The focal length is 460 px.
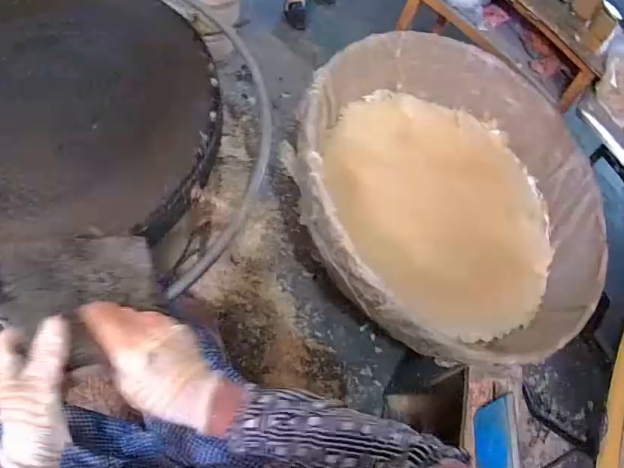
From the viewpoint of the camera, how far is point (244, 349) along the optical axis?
3.448 feet

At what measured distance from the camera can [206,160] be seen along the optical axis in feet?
2.070

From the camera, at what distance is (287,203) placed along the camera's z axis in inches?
48.95

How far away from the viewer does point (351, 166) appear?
1094 mm

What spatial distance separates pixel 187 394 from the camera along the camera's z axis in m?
0.397

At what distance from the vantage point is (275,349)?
3.512 feet

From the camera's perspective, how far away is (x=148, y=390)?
1.263ft

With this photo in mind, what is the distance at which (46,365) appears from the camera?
0.316m

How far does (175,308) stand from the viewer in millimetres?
1045

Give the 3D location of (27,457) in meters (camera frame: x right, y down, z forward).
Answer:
(-0.208, 0.187, 0.281)

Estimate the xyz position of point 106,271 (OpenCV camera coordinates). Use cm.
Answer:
(-23.7, 4.8, 49.6)

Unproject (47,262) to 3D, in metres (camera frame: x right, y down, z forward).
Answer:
(-0.294, 0.038, 0.454)
